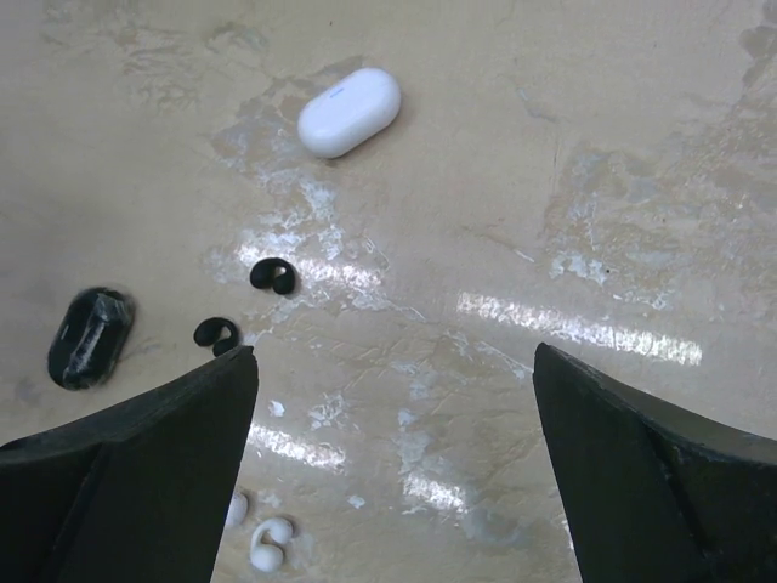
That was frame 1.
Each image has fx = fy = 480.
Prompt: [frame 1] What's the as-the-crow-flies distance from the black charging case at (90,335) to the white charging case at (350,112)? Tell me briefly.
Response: 0.21 meters

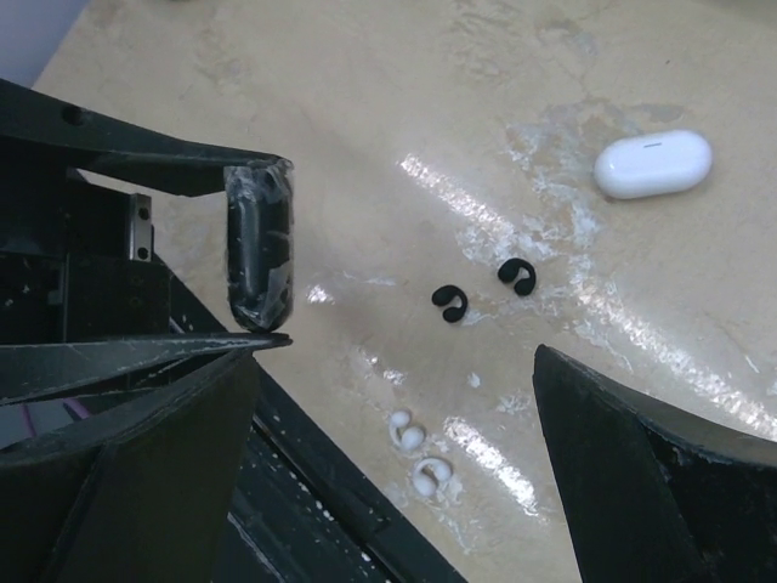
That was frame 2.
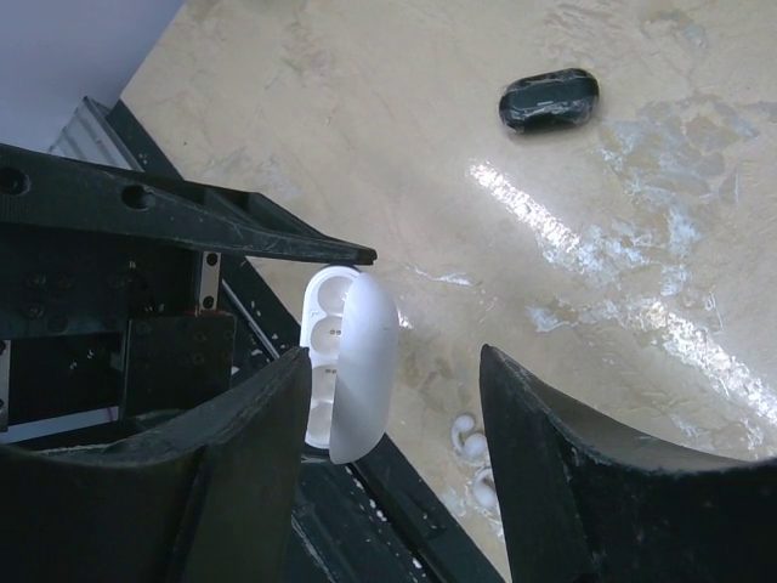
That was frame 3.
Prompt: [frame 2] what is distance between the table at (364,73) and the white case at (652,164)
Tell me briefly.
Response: ~0.24 meters

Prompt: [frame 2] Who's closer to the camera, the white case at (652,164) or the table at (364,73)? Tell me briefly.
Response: The closer one is the white case.

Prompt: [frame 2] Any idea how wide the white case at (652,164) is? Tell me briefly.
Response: 0.04 meters, roughly.

